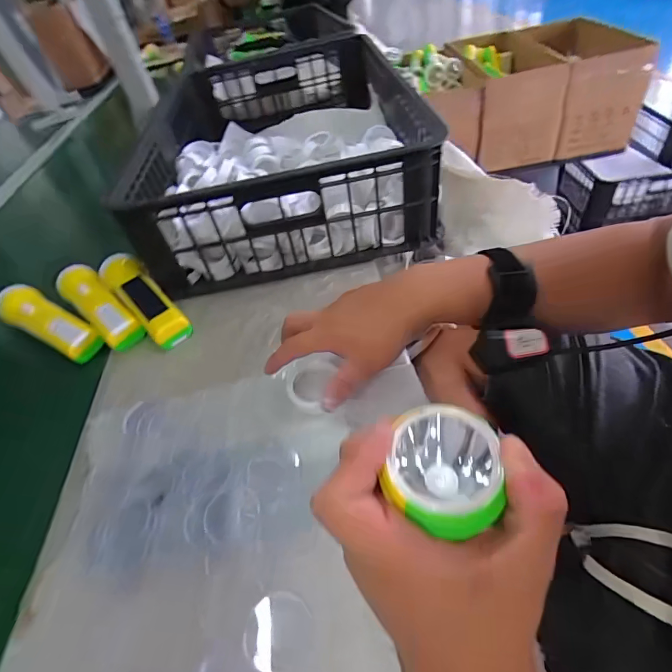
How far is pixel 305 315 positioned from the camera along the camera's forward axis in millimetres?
366

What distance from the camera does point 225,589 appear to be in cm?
27.7

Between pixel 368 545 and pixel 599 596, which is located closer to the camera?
pixel 368 545

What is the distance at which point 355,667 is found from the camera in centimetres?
24.6

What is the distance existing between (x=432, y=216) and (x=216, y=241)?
26.4 cm

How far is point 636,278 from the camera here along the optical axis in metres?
0.337

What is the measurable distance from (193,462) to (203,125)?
719 mm

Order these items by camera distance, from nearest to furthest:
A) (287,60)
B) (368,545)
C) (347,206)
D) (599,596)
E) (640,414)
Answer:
(368,545), (599,596), (640,414), (347,206), (287,60)

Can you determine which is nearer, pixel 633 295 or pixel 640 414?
pixel 633 295

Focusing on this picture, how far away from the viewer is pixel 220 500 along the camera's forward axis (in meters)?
0.320

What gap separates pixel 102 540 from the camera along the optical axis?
310 mm

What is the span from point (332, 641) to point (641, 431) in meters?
0.347

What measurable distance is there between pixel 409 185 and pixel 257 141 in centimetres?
35.7

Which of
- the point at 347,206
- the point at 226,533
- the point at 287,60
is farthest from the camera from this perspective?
the point at 287,60

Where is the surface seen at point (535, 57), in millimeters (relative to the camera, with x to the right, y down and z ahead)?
(580, -810, 1160)

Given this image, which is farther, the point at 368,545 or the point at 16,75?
the point at 16,75

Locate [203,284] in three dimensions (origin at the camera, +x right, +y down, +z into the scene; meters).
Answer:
(-0.174, -0.067, 0.524)

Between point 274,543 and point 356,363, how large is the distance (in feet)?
0.488

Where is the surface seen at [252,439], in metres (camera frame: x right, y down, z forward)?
(-0.076, 0.094, 0.360)

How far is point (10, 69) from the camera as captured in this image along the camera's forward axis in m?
1.135

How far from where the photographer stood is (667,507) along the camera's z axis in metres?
0.365

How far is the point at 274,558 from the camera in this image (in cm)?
28.9

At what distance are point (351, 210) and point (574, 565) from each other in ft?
1.411
